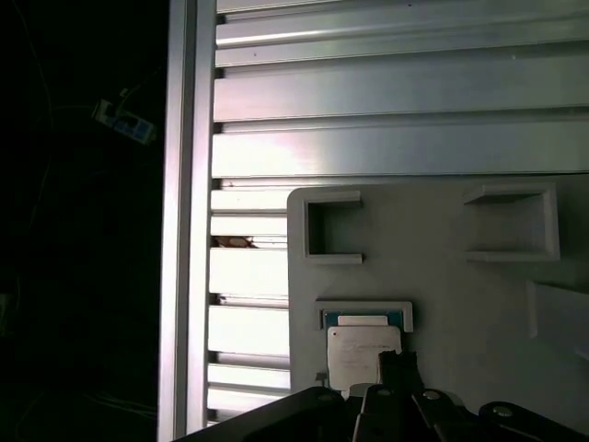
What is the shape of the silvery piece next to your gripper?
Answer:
Roughly square and flat
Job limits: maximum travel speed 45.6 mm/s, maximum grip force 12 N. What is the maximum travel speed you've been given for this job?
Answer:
The maximum travel speed is 45.6 mm/s.
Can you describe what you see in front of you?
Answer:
A flat grey plastic plate with raised bracket-shaped walls rests on a ribbed metal surface. Near the black gripper at the bottom is a flat silvery piece, with a blue-green edge showing behind it. The left side is dark, with a small pale and blue object visible in the shadows.
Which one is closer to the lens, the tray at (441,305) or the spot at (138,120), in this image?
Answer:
In the comparison between the tray at (441,305) and the spot at (138,120), the closer to the camera is the tray at (441,305).
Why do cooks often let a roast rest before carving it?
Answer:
Resting lets the juices settle back through the meat, so less runs out when it is cut.
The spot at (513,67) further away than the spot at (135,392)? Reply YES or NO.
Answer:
NO.
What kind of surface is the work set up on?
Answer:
It is set up on a shiny metal surface made of parallel ribs or slats.
